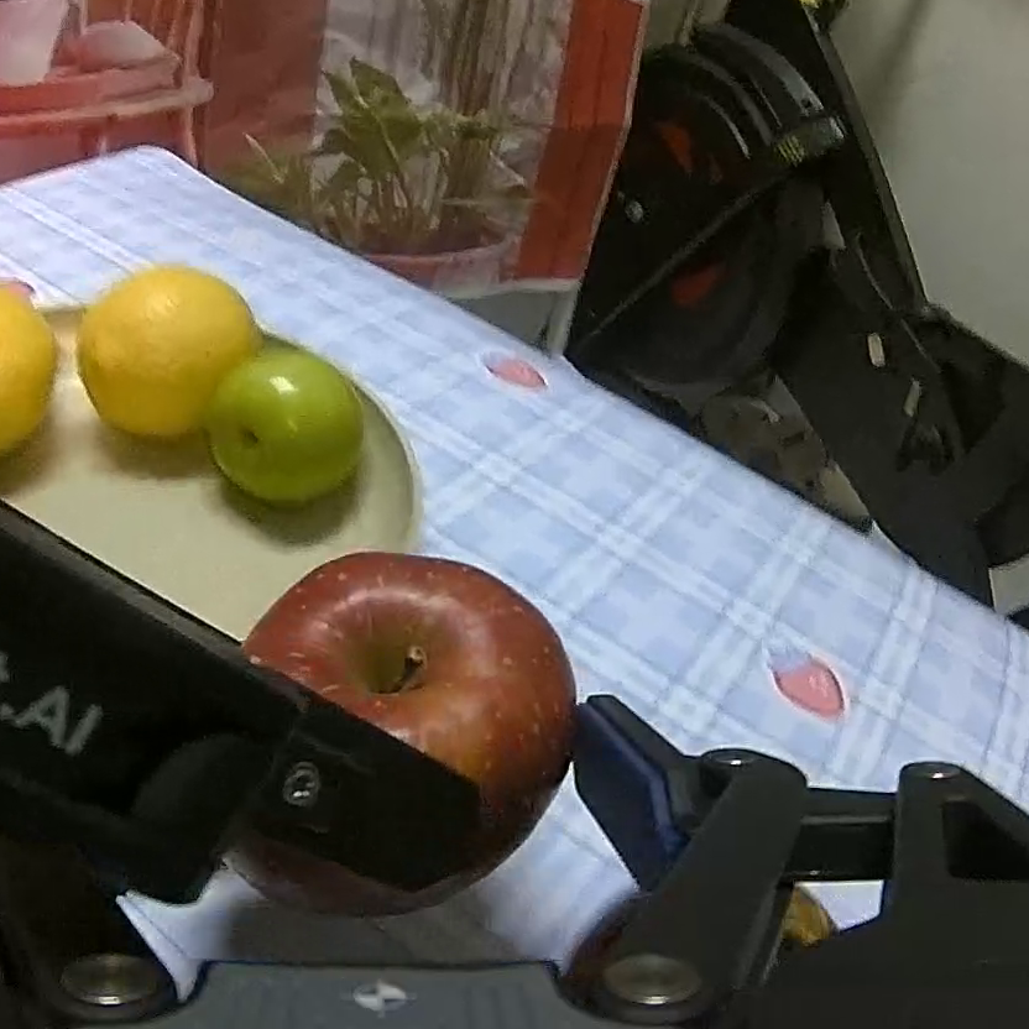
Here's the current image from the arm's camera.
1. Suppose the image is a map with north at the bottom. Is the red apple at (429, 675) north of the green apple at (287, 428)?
yes
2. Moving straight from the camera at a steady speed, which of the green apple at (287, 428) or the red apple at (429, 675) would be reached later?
the green apple
